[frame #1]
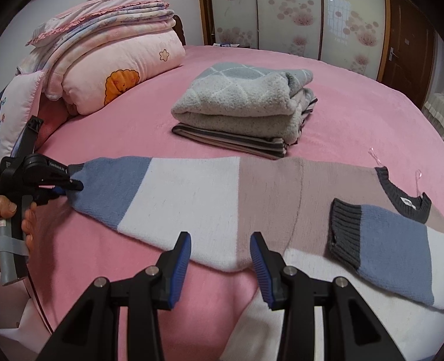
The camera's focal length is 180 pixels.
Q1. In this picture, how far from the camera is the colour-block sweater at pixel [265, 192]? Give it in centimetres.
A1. 21.7

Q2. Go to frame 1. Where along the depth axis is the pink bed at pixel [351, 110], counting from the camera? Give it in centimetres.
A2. 39.8

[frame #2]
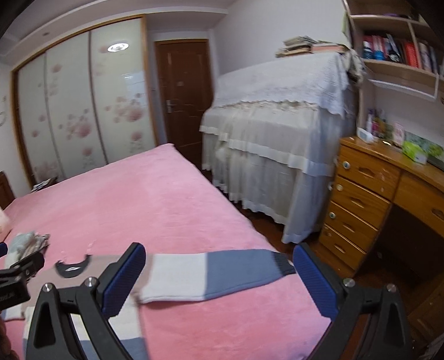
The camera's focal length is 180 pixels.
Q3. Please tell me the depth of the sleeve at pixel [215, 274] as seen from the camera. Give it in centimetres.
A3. 37.7

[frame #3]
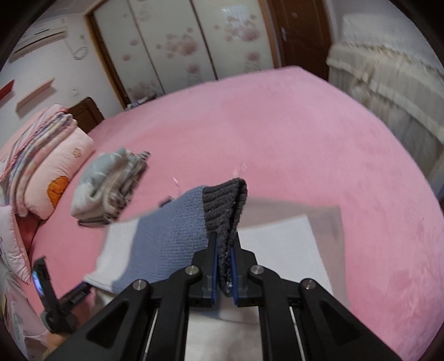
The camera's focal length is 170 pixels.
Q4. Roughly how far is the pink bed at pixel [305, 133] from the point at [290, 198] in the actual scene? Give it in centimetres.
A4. 22.9

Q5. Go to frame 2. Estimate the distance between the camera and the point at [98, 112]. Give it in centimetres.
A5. 172.6

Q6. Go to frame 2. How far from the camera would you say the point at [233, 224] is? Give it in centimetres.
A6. 54.9

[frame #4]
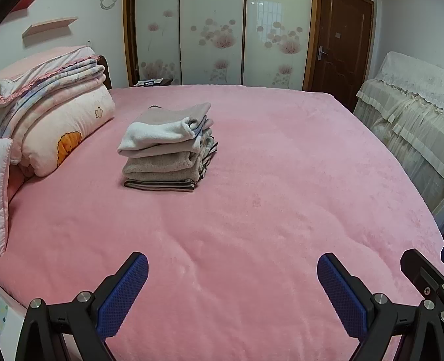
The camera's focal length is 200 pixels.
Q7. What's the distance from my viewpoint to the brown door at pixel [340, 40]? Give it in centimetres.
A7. 199.1

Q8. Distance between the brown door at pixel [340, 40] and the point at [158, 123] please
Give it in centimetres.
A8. 298.9

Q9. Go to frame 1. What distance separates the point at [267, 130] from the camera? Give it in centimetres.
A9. 26.5

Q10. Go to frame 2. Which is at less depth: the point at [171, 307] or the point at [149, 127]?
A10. point at [171, 307]

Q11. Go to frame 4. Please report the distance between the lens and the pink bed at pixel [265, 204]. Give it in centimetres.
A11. 49.2

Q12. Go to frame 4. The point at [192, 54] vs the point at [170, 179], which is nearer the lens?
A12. point at [170, 179]

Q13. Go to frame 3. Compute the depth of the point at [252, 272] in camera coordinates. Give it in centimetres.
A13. 7.4

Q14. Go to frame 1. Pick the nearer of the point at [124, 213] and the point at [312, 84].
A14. point at [124, 213]

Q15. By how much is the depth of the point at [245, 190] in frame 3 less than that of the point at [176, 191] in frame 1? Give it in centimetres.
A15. 8.8

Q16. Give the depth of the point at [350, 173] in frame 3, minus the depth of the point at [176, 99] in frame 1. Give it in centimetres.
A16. -18.2

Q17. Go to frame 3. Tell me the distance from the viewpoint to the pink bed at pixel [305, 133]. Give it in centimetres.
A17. 40.1

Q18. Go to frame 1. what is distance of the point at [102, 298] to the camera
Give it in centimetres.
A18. 5.1

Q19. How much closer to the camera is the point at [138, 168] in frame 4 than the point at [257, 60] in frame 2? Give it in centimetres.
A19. 122.8

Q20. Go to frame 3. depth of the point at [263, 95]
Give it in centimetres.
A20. 67.4

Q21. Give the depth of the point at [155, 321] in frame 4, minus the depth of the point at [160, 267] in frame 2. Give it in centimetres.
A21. -13.1

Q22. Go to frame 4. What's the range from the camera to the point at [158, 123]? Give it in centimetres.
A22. 54.6

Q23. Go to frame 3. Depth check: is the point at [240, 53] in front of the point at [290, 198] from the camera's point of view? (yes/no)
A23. no

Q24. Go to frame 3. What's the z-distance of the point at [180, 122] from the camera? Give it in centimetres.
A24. 69.2

